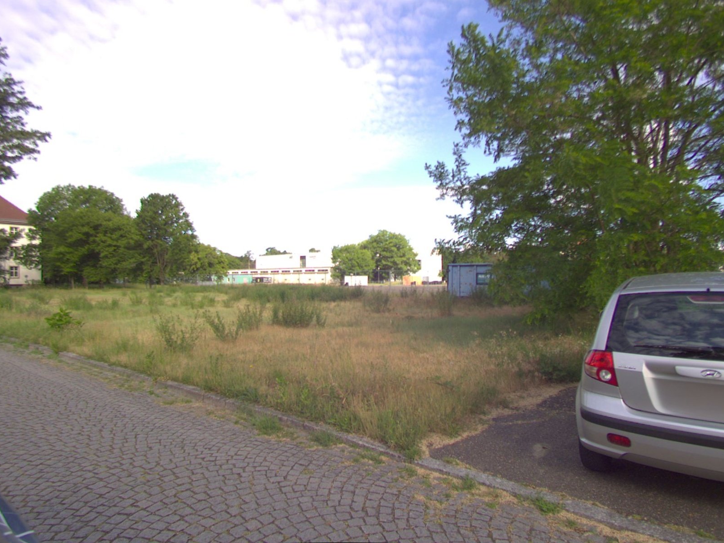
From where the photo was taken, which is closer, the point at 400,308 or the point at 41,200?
the point at 400,308

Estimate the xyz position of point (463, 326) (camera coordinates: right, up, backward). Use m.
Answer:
(2.37, -1.24, -10.64)

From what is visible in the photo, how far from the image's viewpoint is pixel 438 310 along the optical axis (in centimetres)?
1626

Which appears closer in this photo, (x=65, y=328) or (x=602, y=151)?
(x=602, y=151)

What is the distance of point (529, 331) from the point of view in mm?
8577

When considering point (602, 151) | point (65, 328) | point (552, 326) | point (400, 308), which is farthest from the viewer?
point (400, 308)

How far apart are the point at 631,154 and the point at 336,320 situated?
984cm

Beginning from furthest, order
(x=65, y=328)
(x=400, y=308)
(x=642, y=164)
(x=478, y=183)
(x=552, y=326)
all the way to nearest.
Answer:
(x=400, y=308)
(x=65, y=328)
(x=478, y=183)
(x=552, y=326)
(x=642, y=164)

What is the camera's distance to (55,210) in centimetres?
7179

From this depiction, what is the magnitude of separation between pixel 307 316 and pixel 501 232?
20.2ft

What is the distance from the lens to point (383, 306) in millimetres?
16954

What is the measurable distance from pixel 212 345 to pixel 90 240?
58250mm

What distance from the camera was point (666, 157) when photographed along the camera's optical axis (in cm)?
933

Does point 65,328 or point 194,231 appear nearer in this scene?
point 65,328

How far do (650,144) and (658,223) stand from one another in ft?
6.10

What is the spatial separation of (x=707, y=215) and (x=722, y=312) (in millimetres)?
3455

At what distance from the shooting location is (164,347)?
9286 millimetres

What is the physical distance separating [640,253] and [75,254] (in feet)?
216

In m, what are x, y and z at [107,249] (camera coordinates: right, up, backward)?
(-33.09, 2.75, -57.61)

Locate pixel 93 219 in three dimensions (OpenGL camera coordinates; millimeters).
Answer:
(-36175, 6781, -59574)

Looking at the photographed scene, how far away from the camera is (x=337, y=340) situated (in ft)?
32.0

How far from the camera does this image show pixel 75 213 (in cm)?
7155

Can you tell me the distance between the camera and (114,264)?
57971 millimetres
